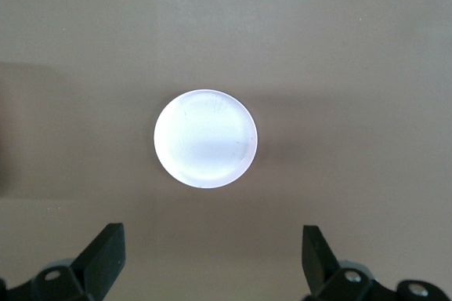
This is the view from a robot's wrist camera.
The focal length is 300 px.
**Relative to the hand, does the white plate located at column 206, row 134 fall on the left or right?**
Left.

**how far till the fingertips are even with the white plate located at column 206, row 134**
39.6 cm.

